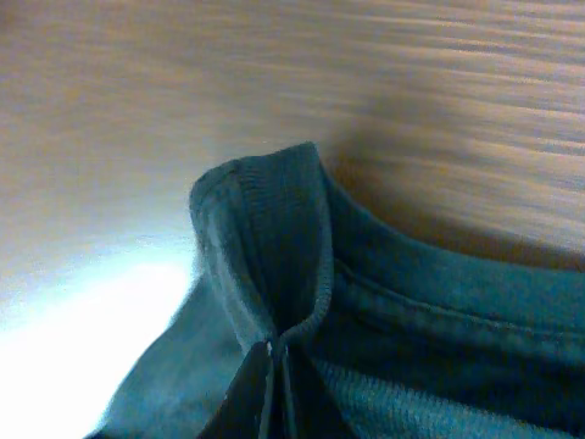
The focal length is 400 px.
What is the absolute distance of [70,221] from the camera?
18.6 cm

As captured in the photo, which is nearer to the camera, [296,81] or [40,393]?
[296,81]

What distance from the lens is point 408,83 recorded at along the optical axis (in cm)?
12.0

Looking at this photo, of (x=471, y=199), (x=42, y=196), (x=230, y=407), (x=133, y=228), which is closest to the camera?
(x=230, y=407)

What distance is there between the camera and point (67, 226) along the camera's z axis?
187mm

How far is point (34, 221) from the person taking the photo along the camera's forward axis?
0.196 m

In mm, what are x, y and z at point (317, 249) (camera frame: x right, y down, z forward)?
(8, 10, 138)

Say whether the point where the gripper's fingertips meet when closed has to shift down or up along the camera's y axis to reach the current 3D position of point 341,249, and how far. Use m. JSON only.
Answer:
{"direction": "up", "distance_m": 0.024}

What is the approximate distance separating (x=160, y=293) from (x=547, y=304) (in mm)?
141

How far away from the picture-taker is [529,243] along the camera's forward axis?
0.113 meters

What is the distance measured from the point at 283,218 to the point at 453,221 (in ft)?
0.177

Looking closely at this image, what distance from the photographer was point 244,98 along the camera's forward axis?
141 millimetres

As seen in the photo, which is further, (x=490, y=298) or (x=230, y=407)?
(x=490, y=298)

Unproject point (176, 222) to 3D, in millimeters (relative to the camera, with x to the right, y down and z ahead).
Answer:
(-48, 1, 161)

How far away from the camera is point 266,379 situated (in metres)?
0.073

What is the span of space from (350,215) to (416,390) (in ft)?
0.206

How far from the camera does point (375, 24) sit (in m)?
0.121

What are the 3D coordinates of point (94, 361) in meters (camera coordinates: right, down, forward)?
(-0.099, 0.071, 0.192)

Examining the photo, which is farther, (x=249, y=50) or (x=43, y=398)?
(x=43, y=398)

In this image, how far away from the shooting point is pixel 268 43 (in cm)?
13.5

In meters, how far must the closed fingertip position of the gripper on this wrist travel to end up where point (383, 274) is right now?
0.054

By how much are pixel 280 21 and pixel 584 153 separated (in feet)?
0.321

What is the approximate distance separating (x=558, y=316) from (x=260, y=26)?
0.130 metres

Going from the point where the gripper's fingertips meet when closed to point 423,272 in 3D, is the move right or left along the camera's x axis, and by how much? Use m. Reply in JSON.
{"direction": "right", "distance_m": 0.046}

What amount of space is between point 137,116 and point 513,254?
0.478ft

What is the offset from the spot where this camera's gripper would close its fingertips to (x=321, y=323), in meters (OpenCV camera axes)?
(0.014, 0.002, 0.044)

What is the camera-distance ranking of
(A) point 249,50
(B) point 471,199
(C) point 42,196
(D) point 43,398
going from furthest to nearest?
(D) point 43,398 → (C) point 42,196 → (A) point 249,50 → (B) point 471,199
